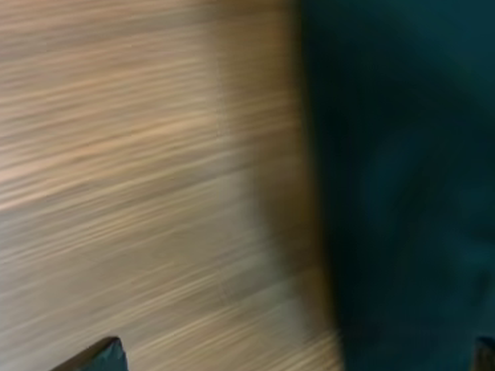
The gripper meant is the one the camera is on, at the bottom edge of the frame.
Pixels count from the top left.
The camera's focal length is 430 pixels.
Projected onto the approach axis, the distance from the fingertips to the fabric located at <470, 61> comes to 21.2 cm.
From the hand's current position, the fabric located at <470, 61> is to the right.
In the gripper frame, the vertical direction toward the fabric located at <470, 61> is up.
